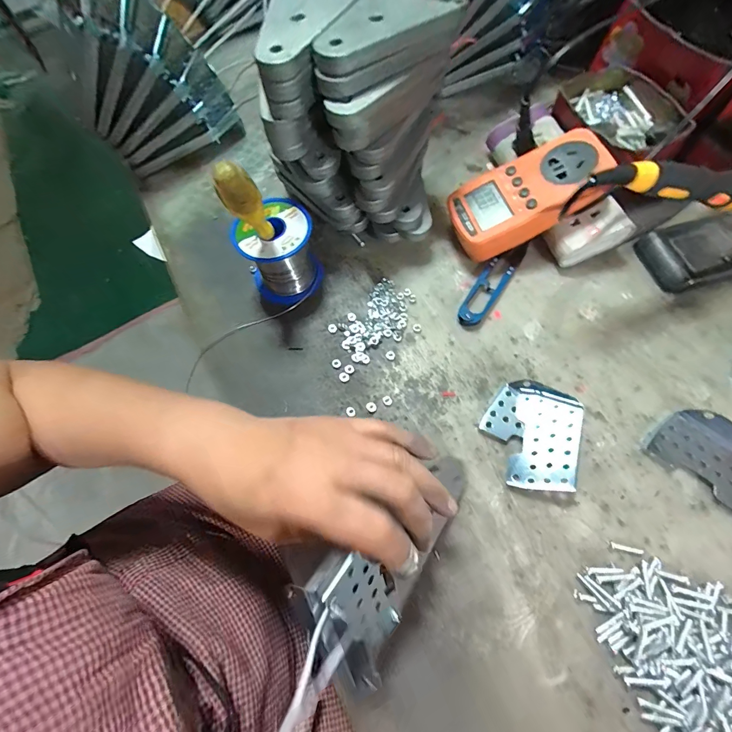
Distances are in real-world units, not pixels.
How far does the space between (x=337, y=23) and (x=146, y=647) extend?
1.364ft

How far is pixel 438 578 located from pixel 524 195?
1.011ft

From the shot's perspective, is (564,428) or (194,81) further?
(194,81)

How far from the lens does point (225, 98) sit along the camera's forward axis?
40.0 centimetres

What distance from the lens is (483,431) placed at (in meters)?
0.283

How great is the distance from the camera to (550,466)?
0.260m

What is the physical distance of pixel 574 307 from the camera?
12.69 inches

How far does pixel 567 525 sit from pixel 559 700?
99 mm

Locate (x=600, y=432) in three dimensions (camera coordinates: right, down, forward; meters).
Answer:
(0.180, 0.051, 0.279)

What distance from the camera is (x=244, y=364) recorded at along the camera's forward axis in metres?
0.321

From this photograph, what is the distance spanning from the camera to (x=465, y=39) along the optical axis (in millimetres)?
378

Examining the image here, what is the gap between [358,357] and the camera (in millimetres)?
314

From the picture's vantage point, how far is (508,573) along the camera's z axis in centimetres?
24.5

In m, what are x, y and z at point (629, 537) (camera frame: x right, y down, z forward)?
(0.180, 0.117, 0.249)

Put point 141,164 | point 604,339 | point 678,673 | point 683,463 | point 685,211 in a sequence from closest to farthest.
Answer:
point 678,673 → point 683,463 → point 604,339 → point 685,211 → point 141,164

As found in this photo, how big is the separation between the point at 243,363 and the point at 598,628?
0.319 meters

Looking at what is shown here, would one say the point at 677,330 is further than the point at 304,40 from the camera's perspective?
Yes

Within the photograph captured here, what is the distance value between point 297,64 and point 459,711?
414 mm

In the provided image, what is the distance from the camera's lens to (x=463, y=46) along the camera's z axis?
384 mm

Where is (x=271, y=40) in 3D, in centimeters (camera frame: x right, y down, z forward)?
(-6.2, -21.4, 23.9)

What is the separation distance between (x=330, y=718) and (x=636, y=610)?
1.111 ft

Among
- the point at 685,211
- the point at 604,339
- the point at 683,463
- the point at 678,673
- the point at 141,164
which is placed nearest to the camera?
the point at 678,673

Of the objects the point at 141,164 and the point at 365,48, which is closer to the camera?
the point at 365,48
